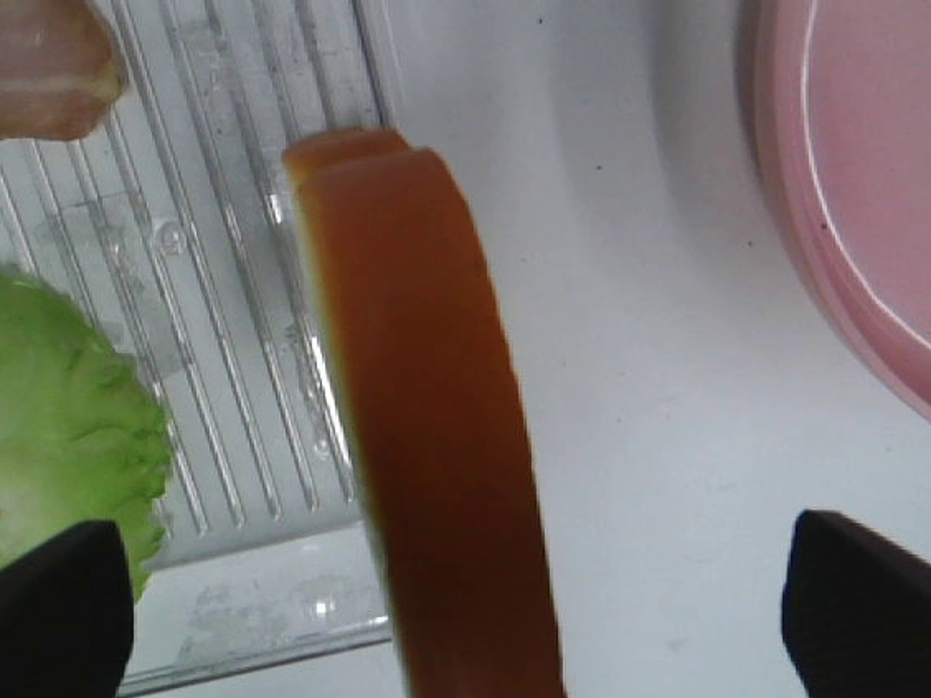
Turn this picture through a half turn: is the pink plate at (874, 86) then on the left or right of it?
left
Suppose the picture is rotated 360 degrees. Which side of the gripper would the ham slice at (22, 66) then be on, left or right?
left
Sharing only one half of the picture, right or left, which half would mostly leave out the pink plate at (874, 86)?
left
